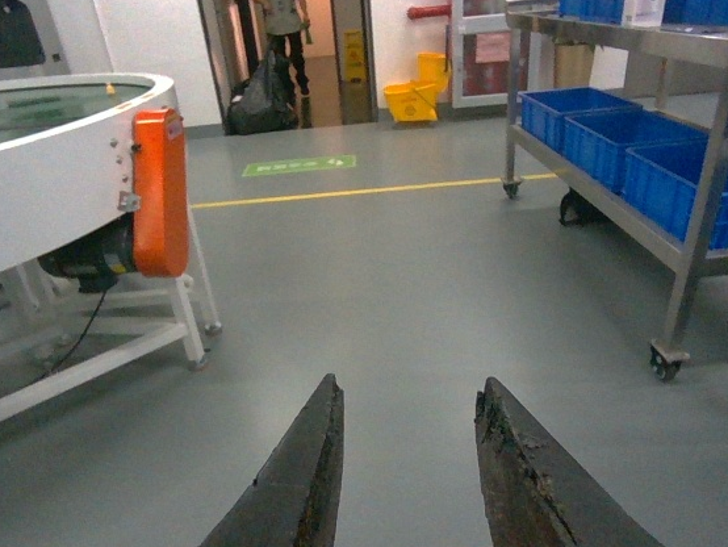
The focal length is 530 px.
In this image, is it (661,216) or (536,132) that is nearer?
(661,216)

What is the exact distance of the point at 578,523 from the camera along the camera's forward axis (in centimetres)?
6.5

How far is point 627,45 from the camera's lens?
1561mm

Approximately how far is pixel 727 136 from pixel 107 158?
143.9 cm

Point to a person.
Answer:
(280, 0)

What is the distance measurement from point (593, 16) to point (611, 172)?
70.1 cm

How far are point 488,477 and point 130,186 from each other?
4.658ft

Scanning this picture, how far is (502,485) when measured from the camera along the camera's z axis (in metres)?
0.079

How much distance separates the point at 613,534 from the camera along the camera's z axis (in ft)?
0.212

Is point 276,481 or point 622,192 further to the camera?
point 622,192

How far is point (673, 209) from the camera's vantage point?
1.458 meters

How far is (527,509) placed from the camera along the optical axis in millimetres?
70

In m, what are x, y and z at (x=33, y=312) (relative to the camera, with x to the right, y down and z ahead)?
(-1.095, 0.129, 1.726)

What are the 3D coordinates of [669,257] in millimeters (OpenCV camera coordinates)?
(831, -44, 1430)

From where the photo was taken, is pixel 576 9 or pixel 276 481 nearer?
pixel 276 481

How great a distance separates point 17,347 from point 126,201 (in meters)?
0.723

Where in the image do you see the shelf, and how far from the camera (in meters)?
(691,251), 1.327 meters

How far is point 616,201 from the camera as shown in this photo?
67.20 inches

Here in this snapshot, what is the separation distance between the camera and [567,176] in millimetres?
2038
